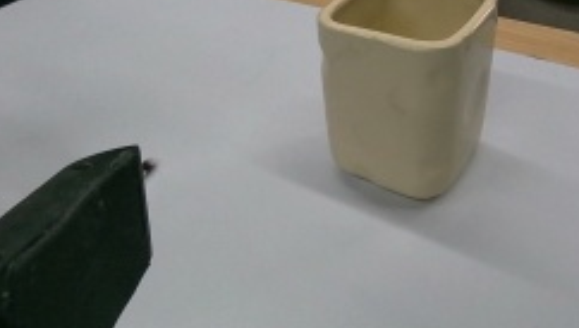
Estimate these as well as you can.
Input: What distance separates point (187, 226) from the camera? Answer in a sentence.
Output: Its depth is about 319 mm.
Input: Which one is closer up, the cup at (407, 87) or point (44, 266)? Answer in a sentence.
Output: Point (44, 266) is nearer the lens.
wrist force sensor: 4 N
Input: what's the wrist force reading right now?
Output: 4 N
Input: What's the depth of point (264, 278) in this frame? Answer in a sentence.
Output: The camera is 284 mm from point (264, 278).
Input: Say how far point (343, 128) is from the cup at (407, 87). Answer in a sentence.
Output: The distance is about 59 mm.
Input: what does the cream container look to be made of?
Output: It looks like glazed ceramic.
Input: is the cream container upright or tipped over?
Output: It's standing upright.
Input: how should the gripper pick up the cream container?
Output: Gently, by opposite sides.
